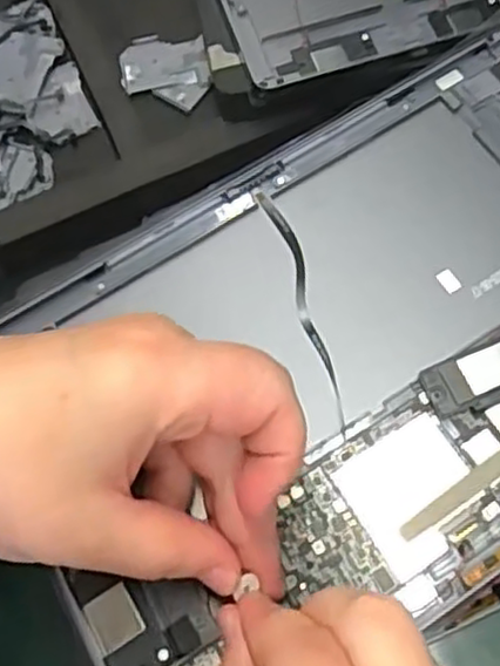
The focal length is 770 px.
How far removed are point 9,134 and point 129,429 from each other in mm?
262

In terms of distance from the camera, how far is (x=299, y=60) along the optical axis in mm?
362

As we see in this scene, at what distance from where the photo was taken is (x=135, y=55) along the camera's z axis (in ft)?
1.368

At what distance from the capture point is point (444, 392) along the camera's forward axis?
26.1cm

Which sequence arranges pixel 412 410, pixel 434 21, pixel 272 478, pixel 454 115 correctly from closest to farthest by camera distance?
pixel 272 478, pixel 412 410, pixel 454 115, pixel 434 21

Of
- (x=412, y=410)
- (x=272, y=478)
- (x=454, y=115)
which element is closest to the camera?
(x=272, y=478)

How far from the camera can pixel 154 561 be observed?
22.0 cm

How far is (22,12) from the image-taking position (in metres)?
0.434

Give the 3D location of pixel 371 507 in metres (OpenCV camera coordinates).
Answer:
(0.040, 0.055, 0.254)

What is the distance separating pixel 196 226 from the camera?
0.298 metres

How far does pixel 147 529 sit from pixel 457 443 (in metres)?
0.107

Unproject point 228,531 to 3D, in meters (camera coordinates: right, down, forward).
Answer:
(-0.006, 0.057, 0.233)

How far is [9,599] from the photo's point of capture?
0.323 m

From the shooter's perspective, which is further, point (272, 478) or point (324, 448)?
point (324, 448)

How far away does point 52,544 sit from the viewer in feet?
0.690

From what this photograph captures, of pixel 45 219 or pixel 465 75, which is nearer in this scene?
pixel 465 75

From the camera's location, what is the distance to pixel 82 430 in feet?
0.649

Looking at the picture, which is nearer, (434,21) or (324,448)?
(324,448)

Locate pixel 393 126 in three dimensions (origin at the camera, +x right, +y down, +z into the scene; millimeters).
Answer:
(59, -85, 305)

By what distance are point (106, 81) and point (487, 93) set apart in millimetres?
197

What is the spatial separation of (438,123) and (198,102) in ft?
0.514

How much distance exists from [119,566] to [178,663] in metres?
0.049
